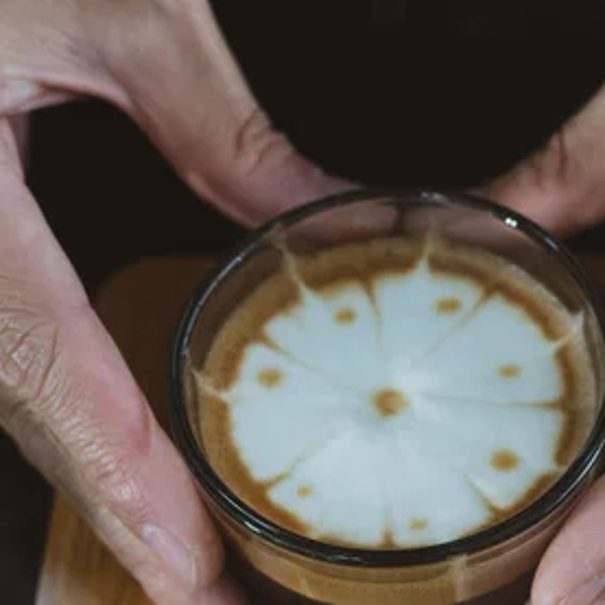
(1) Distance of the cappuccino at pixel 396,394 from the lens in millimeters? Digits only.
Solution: 418
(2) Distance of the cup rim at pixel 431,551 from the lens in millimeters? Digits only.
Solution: 380
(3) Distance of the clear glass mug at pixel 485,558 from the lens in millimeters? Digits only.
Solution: 390
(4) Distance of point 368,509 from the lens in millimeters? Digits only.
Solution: 403
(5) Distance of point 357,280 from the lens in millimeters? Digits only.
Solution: 440
